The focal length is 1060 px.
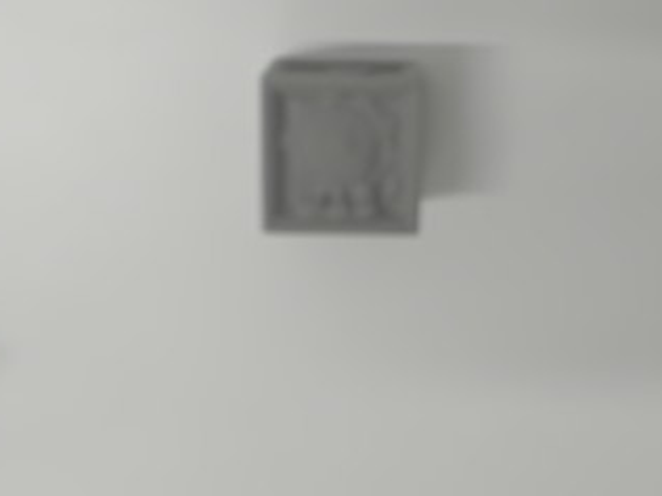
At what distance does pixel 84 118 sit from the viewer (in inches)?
16.12

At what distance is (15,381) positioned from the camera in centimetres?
43.6

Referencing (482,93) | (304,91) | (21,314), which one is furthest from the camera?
(21,314)

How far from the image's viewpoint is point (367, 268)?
420 mm

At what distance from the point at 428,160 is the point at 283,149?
73 millimetres

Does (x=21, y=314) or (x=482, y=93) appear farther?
(x=21, y=314)

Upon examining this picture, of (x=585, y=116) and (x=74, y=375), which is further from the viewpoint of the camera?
(x=74, y=375)

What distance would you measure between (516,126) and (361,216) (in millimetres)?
82

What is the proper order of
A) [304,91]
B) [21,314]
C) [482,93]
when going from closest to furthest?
[304,91]
[482,93]
[21,314]

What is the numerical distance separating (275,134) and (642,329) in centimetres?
17.3

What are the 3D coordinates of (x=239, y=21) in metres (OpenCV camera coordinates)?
(-0.034, -0.084, 0.399)

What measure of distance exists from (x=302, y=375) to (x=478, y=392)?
73mm

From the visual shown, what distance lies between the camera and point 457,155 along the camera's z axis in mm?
409

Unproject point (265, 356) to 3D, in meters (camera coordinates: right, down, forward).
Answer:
(-0.027, 0.044, 0.431)

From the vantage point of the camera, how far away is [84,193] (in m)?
0.416

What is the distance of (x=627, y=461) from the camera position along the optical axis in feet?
1.436

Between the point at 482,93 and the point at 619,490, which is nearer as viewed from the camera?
the point at 482,93

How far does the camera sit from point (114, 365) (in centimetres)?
43.3

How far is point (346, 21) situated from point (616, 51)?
10.2 cm

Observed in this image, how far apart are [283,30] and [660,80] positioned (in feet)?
0.469

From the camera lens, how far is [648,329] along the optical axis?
42.3cm

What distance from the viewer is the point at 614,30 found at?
1.299 feet

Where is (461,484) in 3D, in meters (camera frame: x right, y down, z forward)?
(0.055, 0.100, 0.442)
